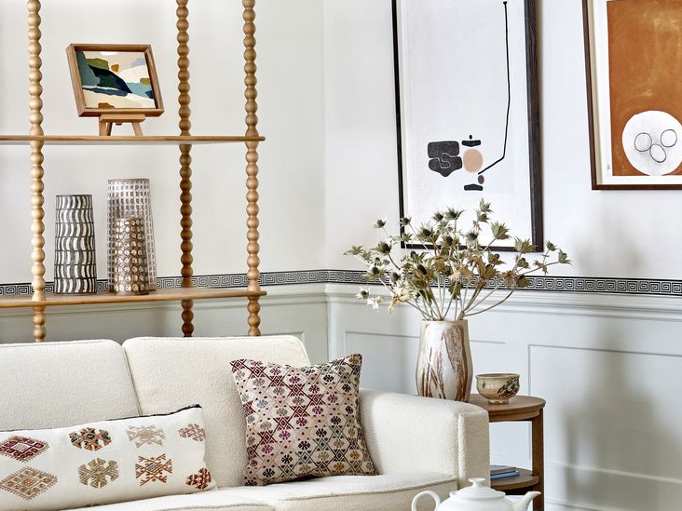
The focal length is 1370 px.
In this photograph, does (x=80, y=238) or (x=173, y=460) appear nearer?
(x=173, y=460)

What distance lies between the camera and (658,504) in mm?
4667

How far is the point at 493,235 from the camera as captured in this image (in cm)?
499

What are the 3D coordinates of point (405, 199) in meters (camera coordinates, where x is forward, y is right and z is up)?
(5.38, 0.25, 0.22)

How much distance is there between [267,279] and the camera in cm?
554

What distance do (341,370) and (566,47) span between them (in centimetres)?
145

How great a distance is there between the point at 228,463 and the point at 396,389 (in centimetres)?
144

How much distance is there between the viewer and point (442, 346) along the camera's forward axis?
4.52m

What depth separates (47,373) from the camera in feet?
13.2

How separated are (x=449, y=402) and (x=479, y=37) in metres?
1.59

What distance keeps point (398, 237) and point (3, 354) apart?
181 centimetres

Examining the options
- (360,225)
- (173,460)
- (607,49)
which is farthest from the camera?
(360,225)

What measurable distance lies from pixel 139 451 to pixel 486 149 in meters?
1.88

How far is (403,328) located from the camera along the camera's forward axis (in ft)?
17.8

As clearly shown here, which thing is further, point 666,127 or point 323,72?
point 323,72

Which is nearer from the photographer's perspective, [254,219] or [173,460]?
[173,460]

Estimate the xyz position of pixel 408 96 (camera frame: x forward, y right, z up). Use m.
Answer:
(5.35, 0.26, 0.62)

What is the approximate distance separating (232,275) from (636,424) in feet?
5.56

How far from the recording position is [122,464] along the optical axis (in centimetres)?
386

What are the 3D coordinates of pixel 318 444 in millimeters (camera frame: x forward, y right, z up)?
(4150, -69, -571)

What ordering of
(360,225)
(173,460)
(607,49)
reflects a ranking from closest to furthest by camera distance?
1. (173,460)
2. (607,49)
3. (360,225)

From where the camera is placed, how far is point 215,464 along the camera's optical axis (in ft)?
13.6

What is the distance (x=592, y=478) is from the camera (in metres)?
4.85
